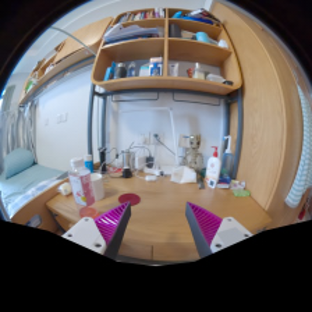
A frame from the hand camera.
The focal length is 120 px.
Guess how far the pale pink carton located at [82, 184] is from the lens.
Answer: 0.261 m
Which has the larger distance to the camera, the red cap located at [215, 153] or the wooden table located at [156, 209]?
Answer: The red cap
camera to the point at [176, 93] distance pls
Answer: 0.704 m
Depth estimate for the point at [86, 66], please.
Answer: 0.675 m
From this vantage point, how far off is the point at [167, 188]?
Answer: 0.545 m
What's the z-distance of the point at [245, 174] from the camera?
Answer: 0.491 m
